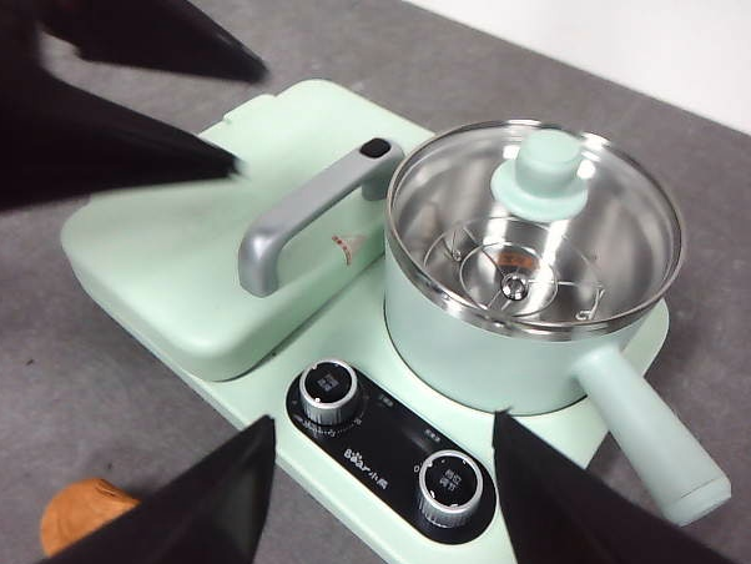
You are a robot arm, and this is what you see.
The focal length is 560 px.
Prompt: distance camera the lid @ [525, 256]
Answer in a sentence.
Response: It's roughly 37.3 centimetres from the lens.

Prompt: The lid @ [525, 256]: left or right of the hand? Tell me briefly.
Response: Right for the lid @ [525, 256].

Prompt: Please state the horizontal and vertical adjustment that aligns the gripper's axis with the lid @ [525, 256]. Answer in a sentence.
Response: You'd move 9.5 centimetres to the right and 3.7 centimetres down.

